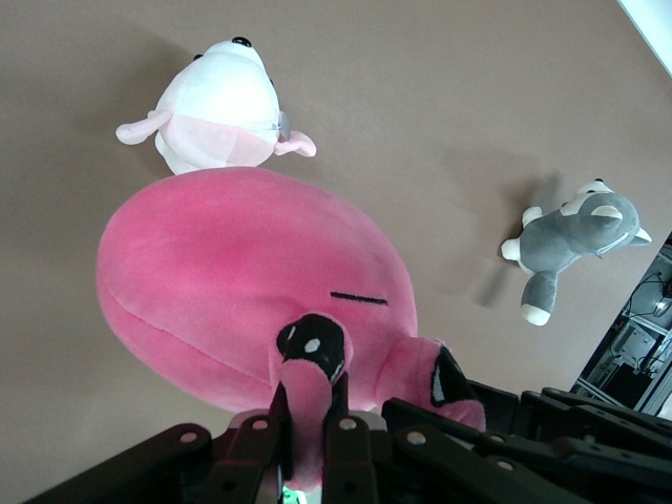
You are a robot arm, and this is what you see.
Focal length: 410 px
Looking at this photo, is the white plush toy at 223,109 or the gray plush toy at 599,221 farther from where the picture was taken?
gray plush toy
